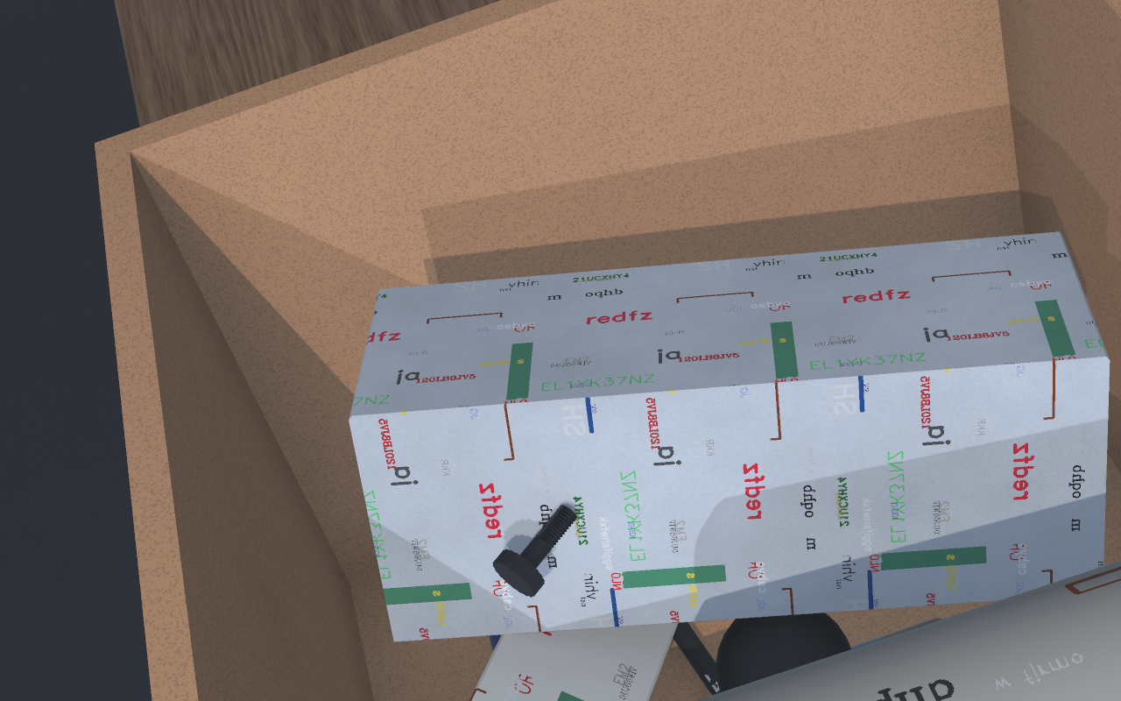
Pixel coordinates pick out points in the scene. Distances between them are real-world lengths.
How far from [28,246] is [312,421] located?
1.69 metres

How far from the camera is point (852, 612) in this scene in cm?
69.7

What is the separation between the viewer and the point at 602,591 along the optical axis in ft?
1.85

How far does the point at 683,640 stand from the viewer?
0.70 m

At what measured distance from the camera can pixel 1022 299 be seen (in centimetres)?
55.0

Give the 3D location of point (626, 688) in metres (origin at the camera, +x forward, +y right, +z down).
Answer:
(0.571, 0.019, 0.097)

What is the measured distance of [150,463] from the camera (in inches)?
20.25

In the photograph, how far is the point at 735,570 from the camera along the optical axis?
56.0 centimetres

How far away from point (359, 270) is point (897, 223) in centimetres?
19.2

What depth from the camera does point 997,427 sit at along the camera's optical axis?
53.2 cm

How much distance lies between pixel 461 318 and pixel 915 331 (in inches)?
5.10

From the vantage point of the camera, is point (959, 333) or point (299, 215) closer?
point (959, 333)

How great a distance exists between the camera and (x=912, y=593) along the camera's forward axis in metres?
0.56

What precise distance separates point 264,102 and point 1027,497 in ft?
0.85

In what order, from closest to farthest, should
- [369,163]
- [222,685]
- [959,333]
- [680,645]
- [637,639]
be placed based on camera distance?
[222,685], [959,333], [637,639], [369,163], [680,645]

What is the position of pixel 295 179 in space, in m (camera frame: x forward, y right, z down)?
(0.637, -0.084, -0.055)

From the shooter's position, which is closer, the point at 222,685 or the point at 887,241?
the point at 222,685

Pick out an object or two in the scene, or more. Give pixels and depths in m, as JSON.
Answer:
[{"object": "box", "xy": [736, 436], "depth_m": 0.537}]
